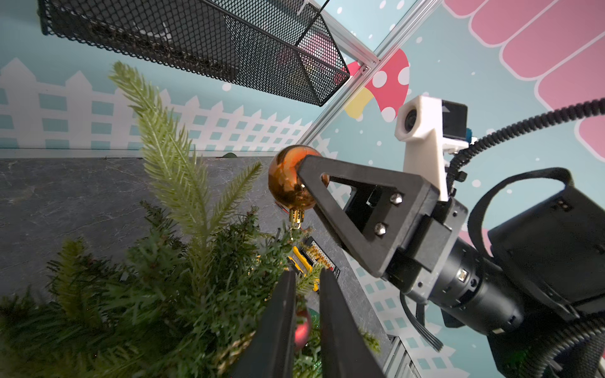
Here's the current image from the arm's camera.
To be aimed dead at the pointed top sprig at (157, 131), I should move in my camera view up.
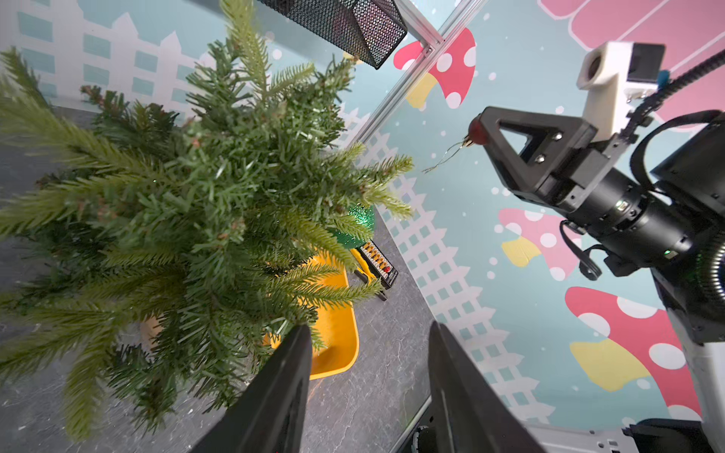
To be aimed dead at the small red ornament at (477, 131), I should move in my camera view up.
